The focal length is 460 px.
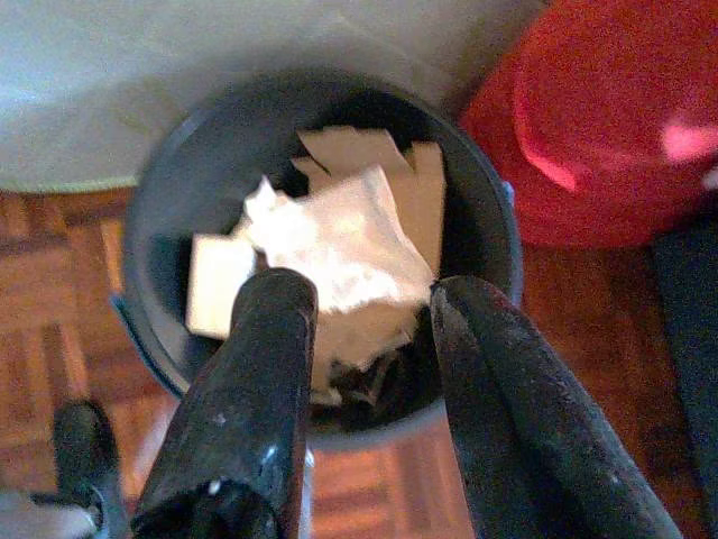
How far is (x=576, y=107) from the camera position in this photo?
33.8cm

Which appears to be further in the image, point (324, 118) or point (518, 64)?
point (324, 118)

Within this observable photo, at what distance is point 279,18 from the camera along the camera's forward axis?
378mm

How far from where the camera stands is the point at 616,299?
0.669 metres

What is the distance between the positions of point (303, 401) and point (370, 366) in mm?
385

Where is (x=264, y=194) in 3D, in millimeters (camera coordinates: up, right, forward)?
(74, -100, 483)

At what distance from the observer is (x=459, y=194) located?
44.4 cm

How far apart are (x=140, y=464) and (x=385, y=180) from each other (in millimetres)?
497

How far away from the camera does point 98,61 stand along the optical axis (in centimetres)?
37.8

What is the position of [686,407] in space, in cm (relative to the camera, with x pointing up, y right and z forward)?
(-20.5, 47.0, 65.0)

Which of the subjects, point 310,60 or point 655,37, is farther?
point 310,60

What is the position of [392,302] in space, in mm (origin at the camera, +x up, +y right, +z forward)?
(-37, 33, 444)

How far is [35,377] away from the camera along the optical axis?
61.6cm

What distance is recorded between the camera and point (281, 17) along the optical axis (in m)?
0.377

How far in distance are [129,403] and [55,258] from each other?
0.228 metres

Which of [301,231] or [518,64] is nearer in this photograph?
[518,64]

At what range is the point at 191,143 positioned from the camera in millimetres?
386

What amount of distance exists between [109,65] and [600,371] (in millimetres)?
706

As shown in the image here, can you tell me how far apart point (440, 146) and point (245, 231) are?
0.223m

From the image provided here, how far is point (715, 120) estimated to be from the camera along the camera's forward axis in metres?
0.297

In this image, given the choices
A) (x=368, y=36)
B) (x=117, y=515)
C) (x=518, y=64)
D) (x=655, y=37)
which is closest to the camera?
(x=655, y=37)

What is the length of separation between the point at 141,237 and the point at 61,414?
396mm

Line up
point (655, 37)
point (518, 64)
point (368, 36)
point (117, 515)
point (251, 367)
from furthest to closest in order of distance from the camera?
point (117, 515) → point (368, 36) → point (518, 64) → point (655, 37) → point (251, 367)
